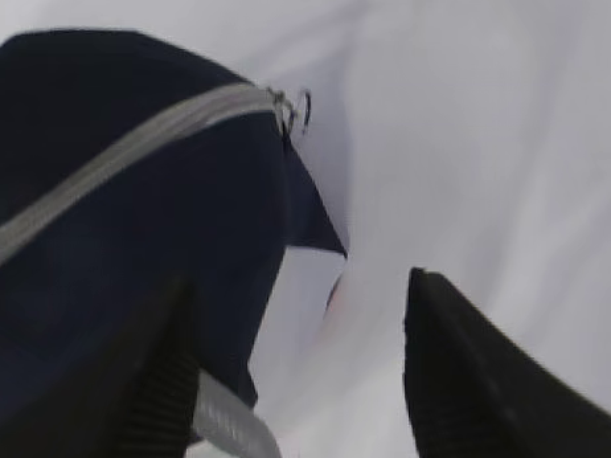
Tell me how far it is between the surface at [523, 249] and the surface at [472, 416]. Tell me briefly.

Roughly 0.296 m.

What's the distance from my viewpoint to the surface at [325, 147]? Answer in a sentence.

I'd say 0.388 m.

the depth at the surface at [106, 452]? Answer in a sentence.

The surface at [106, 452] sits about 0.071 m away.

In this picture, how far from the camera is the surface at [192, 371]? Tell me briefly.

Roughly 0.115 m.

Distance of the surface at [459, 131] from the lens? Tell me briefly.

About 0.375 m.

